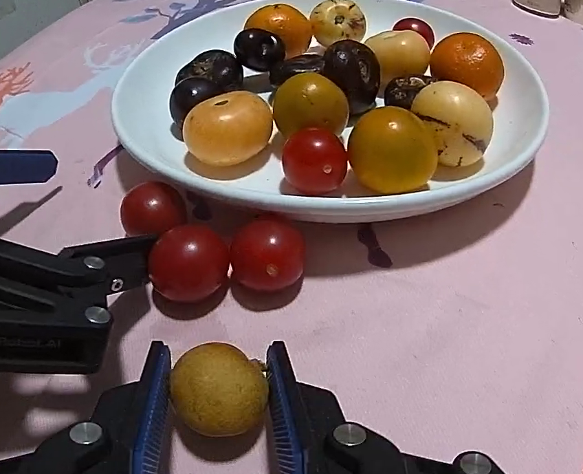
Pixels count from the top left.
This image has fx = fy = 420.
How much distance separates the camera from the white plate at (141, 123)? 8.6 in
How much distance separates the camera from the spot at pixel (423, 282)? 6.4 in
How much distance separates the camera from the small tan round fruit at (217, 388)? 4.2 in
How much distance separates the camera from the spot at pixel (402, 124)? 6.5 in
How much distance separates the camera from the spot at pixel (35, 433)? 4.8 in
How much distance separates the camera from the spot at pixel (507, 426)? 4.7 in
